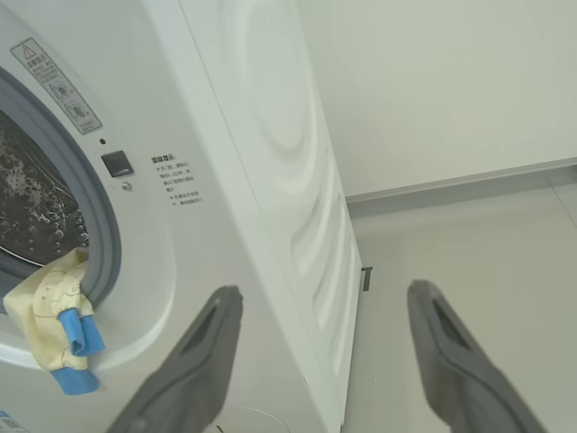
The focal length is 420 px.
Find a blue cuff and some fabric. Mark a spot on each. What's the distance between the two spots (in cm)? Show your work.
Blue cuff: pixel (83, 334), depth ≈ 47.3 cm
Fabric: pixel (49, 307), depth ≈ 50.1 cm
Difference across the image ≈ 6.4 cm
Depth difference = 50.1 - 47.3 = 2.8 cm
Distance = √(difference across the image² + depth difference²) = √(6.4² + 2.8²) = 7.0 cm
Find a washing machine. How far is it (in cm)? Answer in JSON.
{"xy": [52, 100], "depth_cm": 35.1}
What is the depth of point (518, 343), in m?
0.685
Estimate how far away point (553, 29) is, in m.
0.858
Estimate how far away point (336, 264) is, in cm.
70.7
